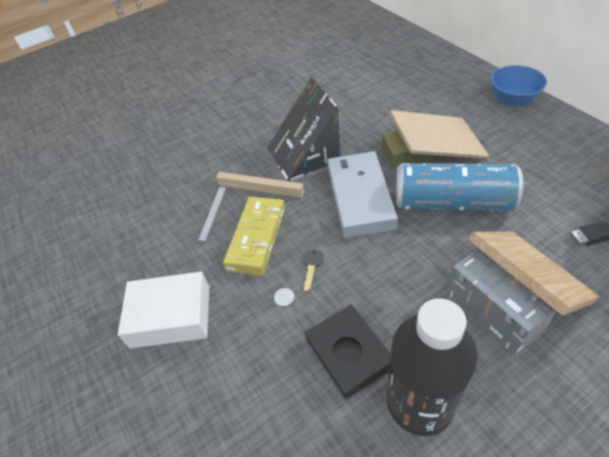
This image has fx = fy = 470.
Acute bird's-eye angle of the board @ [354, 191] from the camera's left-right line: 83°
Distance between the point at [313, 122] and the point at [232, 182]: 0.13 m
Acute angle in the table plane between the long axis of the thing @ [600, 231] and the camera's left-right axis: 14°
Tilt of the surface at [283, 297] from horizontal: 0°
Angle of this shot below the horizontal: 50°
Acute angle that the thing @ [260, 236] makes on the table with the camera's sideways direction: 78°
